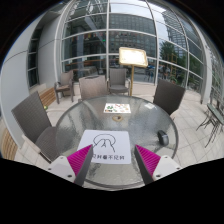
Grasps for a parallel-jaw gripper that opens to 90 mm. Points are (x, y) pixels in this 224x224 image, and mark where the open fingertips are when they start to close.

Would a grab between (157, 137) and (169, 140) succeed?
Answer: Yes

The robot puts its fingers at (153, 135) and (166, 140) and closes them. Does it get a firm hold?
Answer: No

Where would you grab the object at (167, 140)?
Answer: [[156, 135], [169, 140]]

